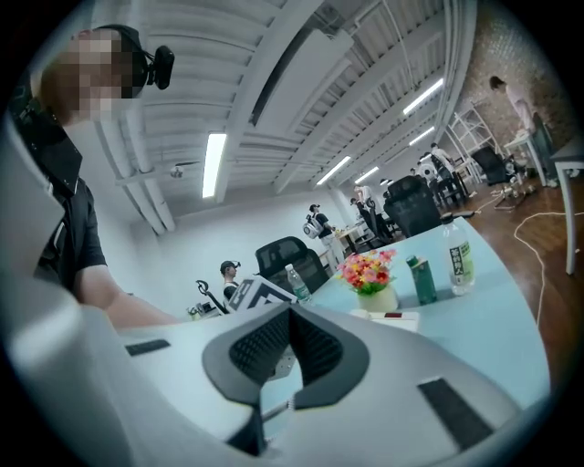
Estimate the camera's range to the surface at (391,258). -> 29 centimetres.
Camera-to-surface at (371,241) range? -> 193 centimetres.
Give an estimate of the distance between the surface at (213,170) and the surface at (172,233). -> 173 centimetres.
Based on this photo, what's the distance between the surface at (280,200) and the surface at (247,158)? -> 150 centimetres.
dist the surface at (371,241) to the surface at (191,275)? -> 318 centimetres.
The surface at (247,158) — depth? -> 248 centimetres.
When you look at this photo, can you tell me which of the two, the surface at (280,200) or the surface at (213,170), is positioned farther away from the camera that took it? -> The surface at (280,200).
The surface at (172,233) closer than 100 centimetres to the lens? -> No.
